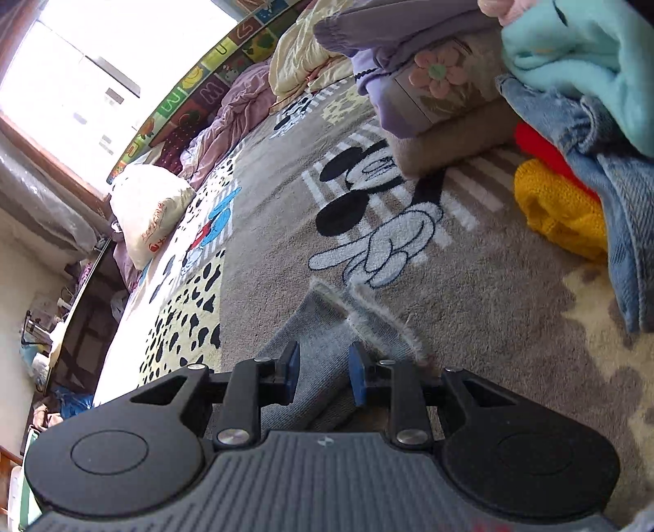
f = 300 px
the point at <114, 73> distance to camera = 1.05 m
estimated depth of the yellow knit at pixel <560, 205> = 0.11 m
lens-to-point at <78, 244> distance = 1.39 m
